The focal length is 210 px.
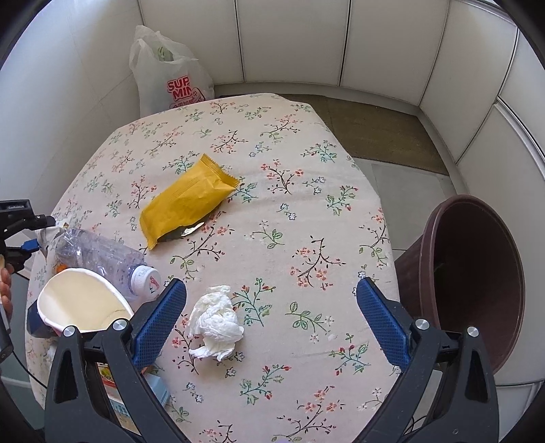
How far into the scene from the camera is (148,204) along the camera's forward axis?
0.797 ft

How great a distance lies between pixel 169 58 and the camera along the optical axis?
50.5 centimetres

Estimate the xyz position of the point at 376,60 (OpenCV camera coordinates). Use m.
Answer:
(0.409, -0.633, 0.563)

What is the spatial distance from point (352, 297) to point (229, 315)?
116mm

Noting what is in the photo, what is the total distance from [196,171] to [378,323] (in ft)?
0.773

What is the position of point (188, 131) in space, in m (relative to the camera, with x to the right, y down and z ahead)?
(-0.144, -0.155, 0.314)

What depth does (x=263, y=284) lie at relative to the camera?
7.63 inches

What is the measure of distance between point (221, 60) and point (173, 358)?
92.7 centimetres

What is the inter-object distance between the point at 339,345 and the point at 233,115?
366mm

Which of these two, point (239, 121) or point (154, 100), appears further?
point (154, 100)

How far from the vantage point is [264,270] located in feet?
0.658

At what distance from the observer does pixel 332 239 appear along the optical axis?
0.702 ft

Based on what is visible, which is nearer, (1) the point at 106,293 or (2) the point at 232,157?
(1) the point at 106,293

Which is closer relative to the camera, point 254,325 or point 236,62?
point 254,325

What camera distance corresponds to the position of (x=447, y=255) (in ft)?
0.962

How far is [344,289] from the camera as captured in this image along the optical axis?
188 millimetres

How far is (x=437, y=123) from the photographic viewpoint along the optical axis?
585 millimetres
